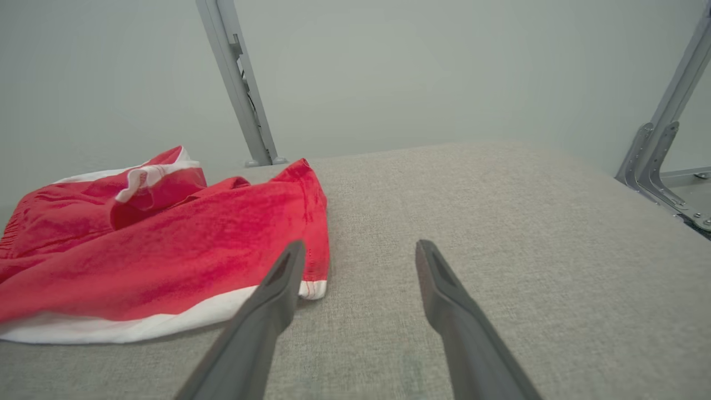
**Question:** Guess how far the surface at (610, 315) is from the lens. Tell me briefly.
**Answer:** The depth is 156 mm.

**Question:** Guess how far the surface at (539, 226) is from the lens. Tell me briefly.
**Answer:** The depth is 218 mm.

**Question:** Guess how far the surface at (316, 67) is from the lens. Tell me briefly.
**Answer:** The depth is 561 mm.

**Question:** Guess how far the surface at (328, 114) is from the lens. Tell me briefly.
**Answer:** The depth is 616 mm.

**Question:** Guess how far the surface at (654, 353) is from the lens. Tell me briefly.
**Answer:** The depth is 137 mm.

